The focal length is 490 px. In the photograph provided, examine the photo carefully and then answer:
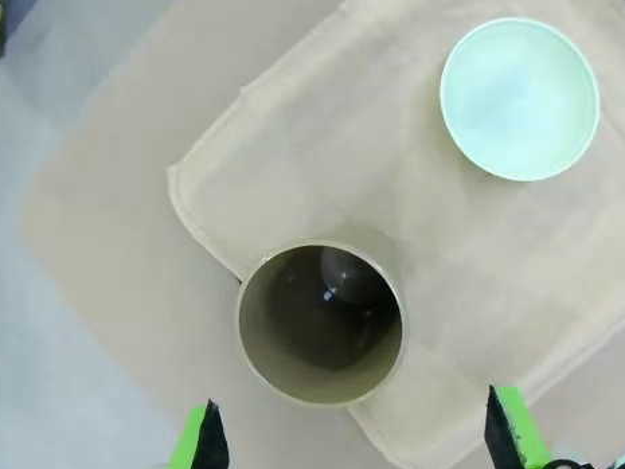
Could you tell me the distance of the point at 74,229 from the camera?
44.0 centimetres

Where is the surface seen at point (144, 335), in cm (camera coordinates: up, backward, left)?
(-9.4, -43.5, 15.9)

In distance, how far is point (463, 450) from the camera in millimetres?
392

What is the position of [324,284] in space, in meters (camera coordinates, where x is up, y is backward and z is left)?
(-0.040, -0.392, -0.010)

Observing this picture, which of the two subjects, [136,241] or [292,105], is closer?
[292,105]

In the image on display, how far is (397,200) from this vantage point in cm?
37.6

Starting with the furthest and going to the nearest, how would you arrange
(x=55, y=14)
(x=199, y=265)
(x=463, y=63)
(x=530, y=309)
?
(x=55, y=14)
(x=199, y=265)
(x=530, y=309)
(x=463, y=63)

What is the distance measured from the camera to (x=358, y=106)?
0.371 metres

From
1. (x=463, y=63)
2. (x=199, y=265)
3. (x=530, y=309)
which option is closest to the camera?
(x=463, y=63)

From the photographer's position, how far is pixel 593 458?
371mm

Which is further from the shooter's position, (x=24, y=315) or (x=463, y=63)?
(x=24, y=315)

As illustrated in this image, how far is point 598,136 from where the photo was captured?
0.338m

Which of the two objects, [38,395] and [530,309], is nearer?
[530,309]

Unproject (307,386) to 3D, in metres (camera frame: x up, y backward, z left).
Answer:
(-0.082, -0.255, 0.003)

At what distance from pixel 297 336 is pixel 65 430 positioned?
5.246ft

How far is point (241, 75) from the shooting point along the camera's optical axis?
39.5 centimetres

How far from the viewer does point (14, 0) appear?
55.70 inches

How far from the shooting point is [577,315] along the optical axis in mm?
348

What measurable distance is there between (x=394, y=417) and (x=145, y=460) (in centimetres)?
135.0

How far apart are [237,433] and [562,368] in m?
0.300

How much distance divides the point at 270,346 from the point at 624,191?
0.298 m

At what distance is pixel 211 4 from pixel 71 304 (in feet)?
1.043

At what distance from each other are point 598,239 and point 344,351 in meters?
0.221
